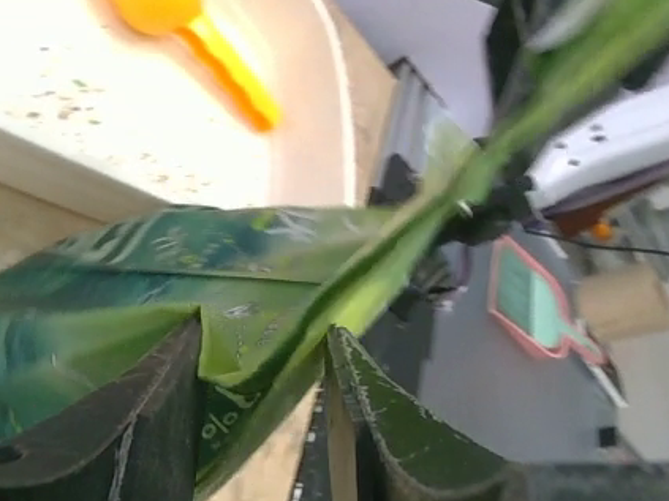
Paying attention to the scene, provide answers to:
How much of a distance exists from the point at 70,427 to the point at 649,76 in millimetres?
222

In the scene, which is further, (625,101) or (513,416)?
(513,416)

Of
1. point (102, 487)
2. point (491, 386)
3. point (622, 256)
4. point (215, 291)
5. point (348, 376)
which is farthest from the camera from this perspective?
point (622, 256)

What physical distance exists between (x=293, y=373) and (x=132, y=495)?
6.2 cm

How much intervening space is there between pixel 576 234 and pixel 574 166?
1.842 ft

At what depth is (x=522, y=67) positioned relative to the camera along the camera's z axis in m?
0.17

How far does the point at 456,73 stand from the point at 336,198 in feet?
1.44

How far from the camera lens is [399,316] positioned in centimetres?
59.3

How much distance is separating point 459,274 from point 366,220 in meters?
0.53

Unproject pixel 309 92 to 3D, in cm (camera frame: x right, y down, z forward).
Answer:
(-2.2, -13.7, 53.2)

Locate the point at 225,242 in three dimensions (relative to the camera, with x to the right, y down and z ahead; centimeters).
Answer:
(-3.4, -0.2, 19.3)

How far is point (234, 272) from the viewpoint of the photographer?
0.17 m

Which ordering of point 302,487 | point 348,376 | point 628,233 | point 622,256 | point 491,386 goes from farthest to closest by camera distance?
1. point 628,233
2. point 622,256
3. point 491,386
4. point 302,487
5. point 348,376

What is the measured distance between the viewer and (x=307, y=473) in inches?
17.40

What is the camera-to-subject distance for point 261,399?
0.14m

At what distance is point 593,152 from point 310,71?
24.5 cm

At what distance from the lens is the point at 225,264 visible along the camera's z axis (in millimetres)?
180

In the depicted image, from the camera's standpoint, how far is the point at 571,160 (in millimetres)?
517

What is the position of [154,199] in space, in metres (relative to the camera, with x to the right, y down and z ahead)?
(-0.098, -0.027, 0.329)

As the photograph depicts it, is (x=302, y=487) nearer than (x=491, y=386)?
Yes

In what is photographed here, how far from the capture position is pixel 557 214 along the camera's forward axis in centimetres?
99.6

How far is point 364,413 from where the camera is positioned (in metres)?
0.09

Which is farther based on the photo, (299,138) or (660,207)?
(660,207)
